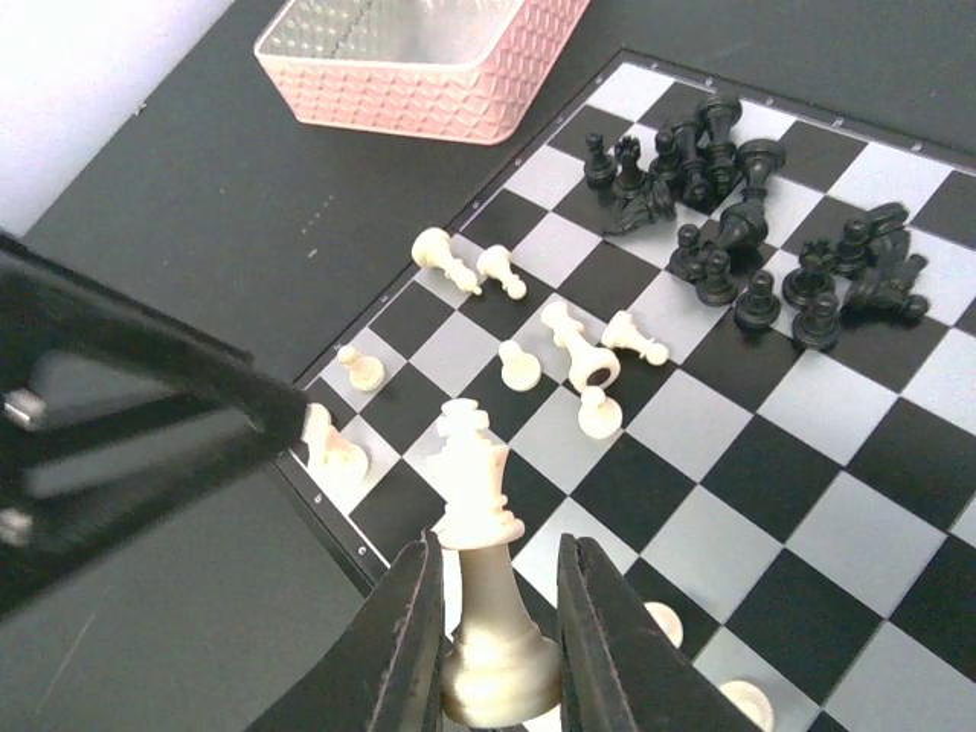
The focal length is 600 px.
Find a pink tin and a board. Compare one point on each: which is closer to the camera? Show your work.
Pink tin: pixel (443, 69), depth ≈ 29.8 cm
Board: pixel (781, 491), depth ≈ 19.3 cm
Depths: 19.3 < 29.8
Closer to the camera: board
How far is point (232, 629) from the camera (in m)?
0.248
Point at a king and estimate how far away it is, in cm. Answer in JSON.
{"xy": [499, 682], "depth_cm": 8.2}
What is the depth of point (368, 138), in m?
0.372
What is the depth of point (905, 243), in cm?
20.7
